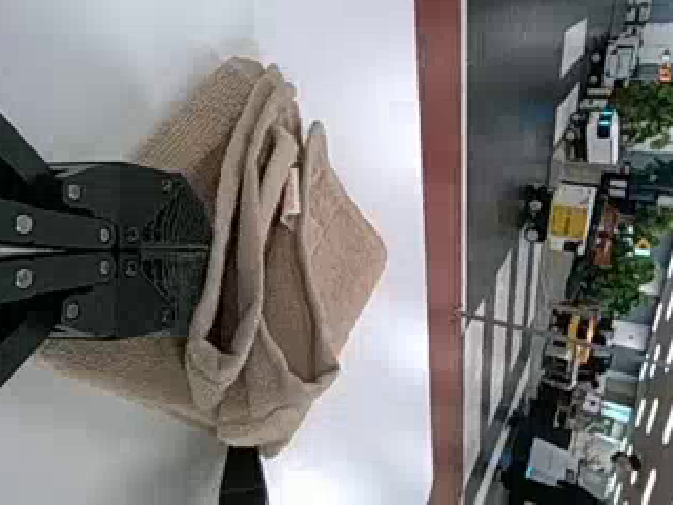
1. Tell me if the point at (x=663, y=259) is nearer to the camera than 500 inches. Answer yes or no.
Yes
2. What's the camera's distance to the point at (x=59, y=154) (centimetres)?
Somewhere near 21 centimetres.
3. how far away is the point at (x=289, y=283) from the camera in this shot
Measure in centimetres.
29 centimetres, roughly.
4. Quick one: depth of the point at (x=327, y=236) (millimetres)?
Close to 350 millimetres.
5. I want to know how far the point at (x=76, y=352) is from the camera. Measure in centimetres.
22 centimetres or so.
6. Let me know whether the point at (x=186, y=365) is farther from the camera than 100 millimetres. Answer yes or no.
Yes
